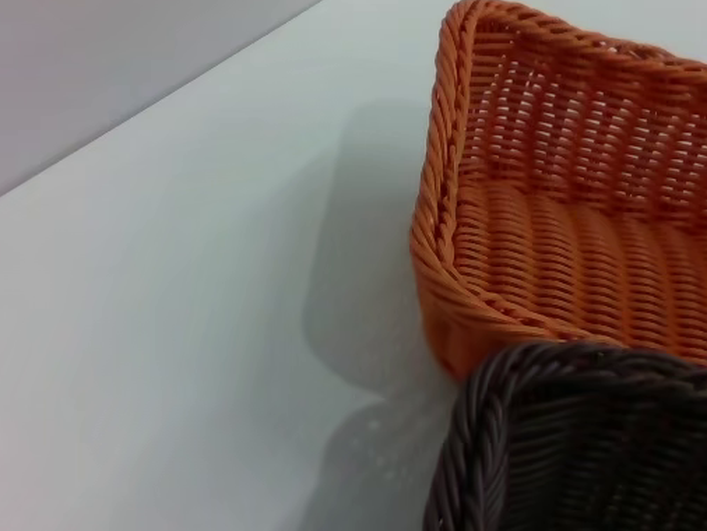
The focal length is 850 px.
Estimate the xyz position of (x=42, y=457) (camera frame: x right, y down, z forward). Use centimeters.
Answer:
(-12.5, 7.7, 34.1)

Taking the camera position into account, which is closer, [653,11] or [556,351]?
[556,351]

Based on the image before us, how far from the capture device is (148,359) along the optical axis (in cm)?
38.0

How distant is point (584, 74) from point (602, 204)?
2.93 inches

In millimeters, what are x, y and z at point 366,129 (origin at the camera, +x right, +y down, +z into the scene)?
(8, -82, 512)

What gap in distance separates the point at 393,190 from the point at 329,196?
0.038 metres

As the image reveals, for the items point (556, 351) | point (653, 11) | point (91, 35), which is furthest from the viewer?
point (653, 11)

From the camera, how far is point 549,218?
0.459 meters

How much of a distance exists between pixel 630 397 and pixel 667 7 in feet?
1.490

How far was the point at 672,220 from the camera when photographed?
18.78 inches

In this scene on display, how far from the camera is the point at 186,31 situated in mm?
476

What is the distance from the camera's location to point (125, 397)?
36.5 centimetres

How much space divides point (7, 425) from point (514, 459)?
0.204 m

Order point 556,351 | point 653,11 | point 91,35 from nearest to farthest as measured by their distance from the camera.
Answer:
point 556,351 < point 91,35 < point 653,11

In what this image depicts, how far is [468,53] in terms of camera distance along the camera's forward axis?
41.0cm

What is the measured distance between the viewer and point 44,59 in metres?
0.392

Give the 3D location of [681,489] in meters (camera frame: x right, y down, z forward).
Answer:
(0.124, 0.085, 0.325)

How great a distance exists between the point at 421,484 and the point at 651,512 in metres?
0.092

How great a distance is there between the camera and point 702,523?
0.331 metres

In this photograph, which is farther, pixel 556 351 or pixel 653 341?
pixel 653 341

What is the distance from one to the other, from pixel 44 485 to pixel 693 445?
0.247 metres

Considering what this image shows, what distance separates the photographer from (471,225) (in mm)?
442
